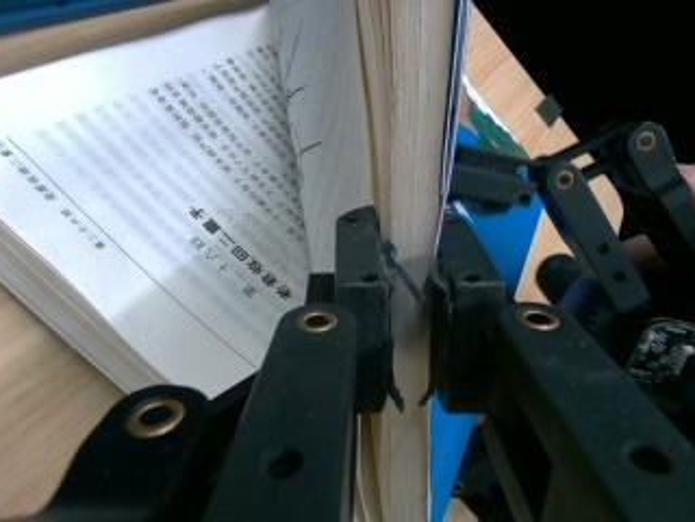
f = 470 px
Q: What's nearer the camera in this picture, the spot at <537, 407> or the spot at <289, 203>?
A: the spot at <537, 407>
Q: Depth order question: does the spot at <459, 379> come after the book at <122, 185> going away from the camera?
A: nope
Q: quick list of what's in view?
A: An open book with Chinese text, black gripper jaws and linkages, a light wood surface, and some blue material on the right and at the top left.
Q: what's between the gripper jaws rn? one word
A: Book
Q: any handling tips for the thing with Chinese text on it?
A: Grip it firmly but gently and move it slowly so the pages don't crease or tear.
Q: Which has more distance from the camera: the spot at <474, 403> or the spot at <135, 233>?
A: the spot at <135, 233>
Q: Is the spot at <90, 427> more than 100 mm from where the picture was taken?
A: yep
